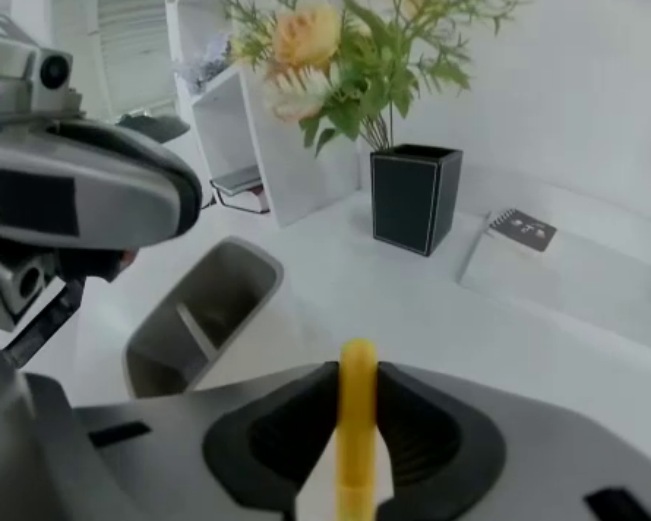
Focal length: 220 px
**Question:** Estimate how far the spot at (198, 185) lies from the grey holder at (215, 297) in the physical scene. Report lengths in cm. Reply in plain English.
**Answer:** About 12.7 centimeters apart.

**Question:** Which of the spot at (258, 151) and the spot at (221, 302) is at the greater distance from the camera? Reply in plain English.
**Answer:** Looks like the spot at (258, 151).

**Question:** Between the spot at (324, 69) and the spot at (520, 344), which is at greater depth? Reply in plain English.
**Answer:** The spot at (520, 344) is farther.

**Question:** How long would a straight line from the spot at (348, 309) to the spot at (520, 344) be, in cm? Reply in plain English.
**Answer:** Around 16.4 centimeters, point to point.

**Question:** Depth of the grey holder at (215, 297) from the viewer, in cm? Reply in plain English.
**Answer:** It's roughly 18.1 centimeters from the lens.

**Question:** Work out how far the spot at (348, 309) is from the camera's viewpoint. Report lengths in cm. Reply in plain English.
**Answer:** 21.8 centimeters or so.

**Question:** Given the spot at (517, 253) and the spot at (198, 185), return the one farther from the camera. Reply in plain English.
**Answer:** The more distant is the spot at (517, 253).

